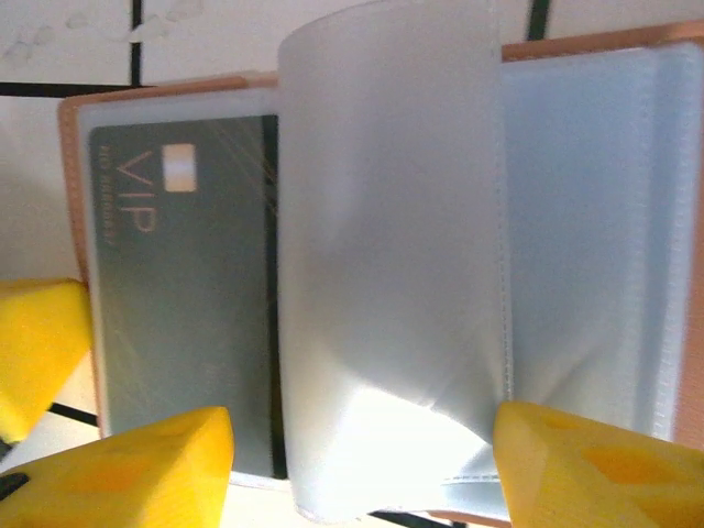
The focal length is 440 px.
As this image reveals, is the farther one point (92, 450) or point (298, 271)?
point (298, 271)

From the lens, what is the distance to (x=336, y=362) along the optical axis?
0.091 metres

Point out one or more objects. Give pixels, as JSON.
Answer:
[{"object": "raised clear sleeve", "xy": [385, 220]}]

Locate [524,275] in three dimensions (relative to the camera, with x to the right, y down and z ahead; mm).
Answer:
(34, 1, 86)

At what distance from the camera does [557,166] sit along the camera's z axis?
82mm

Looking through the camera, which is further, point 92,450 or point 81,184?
point 81,184

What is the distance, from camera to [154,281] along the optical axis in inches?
4.28

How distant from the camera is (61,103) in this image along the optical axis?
125 mm

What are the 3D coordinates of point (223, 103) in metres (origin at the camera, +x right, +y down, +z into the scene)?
(-0.028, -0.036, 0.095)

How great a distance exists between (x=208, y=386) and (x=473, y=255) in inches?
2.81

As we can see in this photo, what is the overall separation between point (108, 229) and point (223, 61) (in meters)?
0.052

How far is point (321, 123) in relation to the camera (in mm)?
86

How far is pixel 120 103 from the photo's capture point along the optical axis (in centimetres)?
10.6

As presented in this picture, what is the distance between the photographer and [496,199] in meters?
0.086

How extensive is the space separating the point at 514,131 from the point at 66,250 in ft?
0.427

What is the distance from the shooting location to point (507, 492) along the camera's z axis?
8.7 centimetres

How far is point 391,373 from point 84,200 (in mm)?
90
